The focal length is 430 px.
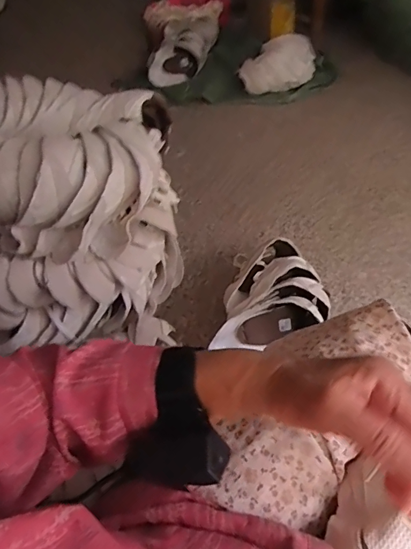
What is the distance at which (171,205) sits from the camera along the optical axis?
839mm

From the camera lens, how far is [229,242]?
1.126 metres

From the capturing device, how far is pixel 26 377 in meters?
0.321

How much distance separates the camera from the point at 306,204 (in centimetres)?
117.3

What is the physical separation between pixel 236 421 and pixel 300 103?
1313mm

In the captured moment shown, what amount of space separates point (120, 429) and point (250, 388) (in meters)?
0.105

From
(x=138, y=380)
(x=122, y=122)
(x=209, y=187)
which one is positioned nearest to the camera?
(x=138, y=380)

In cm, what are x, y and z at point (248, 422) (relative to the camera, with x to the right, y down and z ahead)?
(4.3, 14.3, 42.1)

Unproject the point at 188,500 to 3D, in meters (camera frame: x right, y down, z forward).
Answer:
(-0.014, 0.194, 0.379)

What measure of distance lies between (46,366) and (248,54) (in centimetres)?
158.4

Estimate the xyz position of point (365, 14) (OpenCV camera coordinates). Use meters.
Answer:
(0.546, -0.888, 1.404)

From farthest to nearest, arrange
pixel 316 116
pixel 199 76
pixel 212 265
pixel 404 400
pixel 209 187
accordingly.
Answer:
pixel 199 76, pixel 316 116, pixel 209 187, pixel 212 265, pixel 404 400

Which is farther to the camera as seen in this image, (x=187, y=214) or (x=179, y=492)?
(x=187, y=214)

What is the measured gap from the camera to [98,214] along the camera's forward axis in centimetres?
66.5

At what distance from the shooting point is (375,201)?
3.811ft

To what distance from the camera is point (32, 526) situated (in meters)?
0.227

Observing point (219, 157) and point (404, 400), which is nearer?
point (404, 400)

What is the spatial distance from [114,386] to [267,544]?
0.186m

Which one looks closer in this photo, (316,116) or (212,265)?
(212,265)

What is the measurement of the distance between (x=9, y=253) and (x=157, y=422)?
481mm

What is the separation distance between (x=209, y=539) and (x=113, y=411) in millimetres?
138

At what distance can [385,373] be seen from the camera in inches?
10.14

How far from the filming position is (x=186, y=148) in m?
1.351
